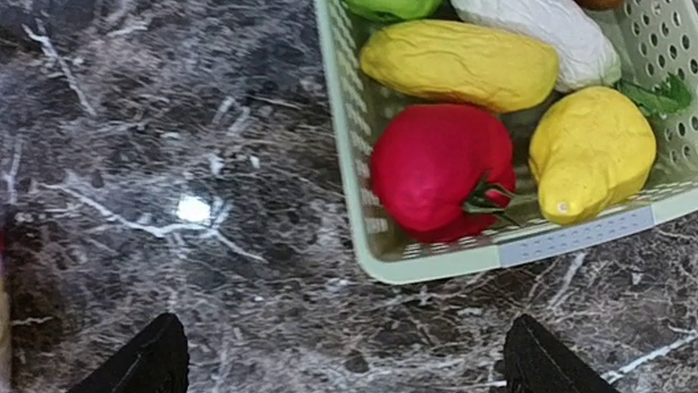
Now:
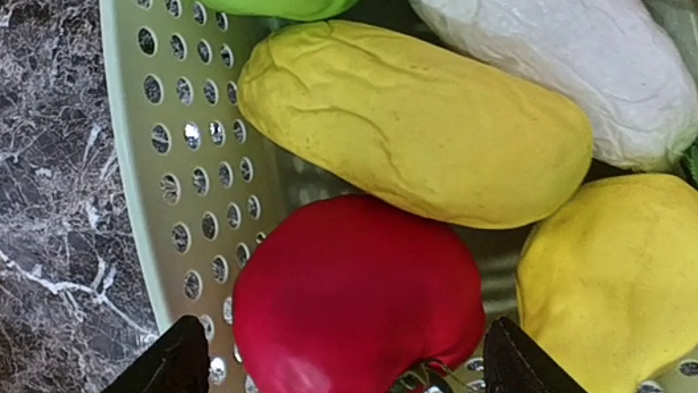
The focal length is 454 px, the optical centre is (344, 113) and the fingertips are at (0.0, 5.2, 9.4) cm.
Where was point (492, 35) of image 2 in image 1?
[506, 21]
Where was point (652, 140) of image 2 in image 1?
[591, 69]
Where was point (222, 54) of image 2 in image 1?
[351, 40]
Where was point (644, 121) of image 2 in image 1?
[585, 57]
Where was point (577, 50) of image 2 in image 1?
[548, 25]
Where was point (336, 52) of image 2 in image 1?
[428, 28]
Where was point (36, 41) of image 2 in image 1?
[174, 40]
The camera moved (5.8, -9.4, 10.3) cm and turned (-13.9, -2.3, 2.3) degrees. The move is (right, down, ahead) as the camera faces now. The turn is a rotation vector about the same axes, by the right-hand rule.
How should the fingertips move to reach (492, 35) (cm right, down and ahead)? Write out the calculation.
Match in image 1: (506, 21)
Lens distortion: small
Without the rotation = (506, 21) rotated by (13.9, 2.3, -2.3) degrees = (536, -113)
Shift in y = -113 - 35 = -148 px
Pixels from centre = -113 - 113 = -226 px
Depth = (focal length * move down - pixels from centre * move ahead) / shift = (454 * (-9.4) - (-226) * 10.3) / (-148) = (-4267.6 - (-2327.8)) / (-148) = -1939.8 / (-148) = 13.1 cm
Right of the camera ~ 4.5 cm
Down from the camera ~ -2.4 cm
From the fingertips = (right, down, depth) - fingertips = (4.5, -2.4, 13.1) - (0.0, 5.2, 9.4) = (4.5, -7.6, 3.7) cm
Would the fingertips close on that exact spot? no
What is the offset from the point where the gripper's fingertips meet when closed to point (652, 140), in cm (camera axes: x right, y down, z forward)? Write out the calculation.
Match in image 1: (591, 69)
Lens distortion: too large to triangulate
Depth by eye ~ 11.1 cm
Right of the camera ~ 9.0 cm
Down from the camera ~ 0.8 cm
From the fingertips = (right, down, depth) - fingertips = (9.0, 0.8, 11.1) - (0.0, 5.2, 9.4) = (9.0, -4.4, 1.7) cm
Would the fingertips close on that exact spot? no
